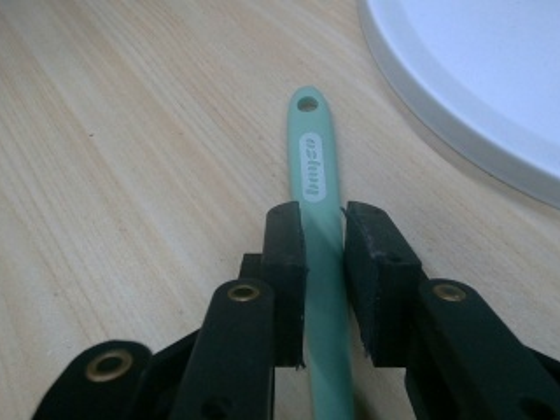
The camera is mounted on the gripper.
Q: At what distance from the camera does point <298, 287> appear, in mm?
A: roughly 72 millimetres
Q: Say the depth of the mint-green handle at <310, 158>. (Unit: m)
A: roughly 0.101 metres
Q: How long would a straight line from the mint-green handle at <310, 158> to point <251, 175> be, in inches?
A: roughly 1.2 inches
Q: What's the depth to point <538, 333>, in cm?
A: roughly 9.9 centimetres
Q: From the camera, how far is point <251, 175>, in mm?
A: roughly 127 millimetres
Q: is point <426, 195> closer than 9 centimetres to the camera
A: nope
